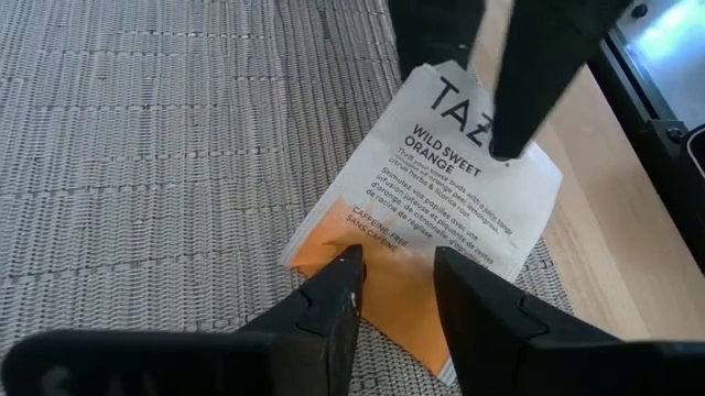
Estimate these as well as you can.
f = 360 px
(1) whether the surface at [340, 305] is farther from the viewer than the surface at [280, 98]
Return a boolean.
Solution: False
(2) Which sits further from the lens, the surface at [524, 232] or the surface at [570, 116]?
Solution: The surface at [570, 116].
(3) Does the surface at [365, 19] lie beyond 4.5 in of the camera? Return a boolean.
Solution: True
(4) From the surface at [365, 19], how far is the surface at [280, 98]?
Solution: 2.2 in.
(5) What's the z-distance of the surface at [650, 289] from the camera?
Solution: 4.9 in.
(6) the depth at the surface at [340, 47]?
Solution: 5.5 in.
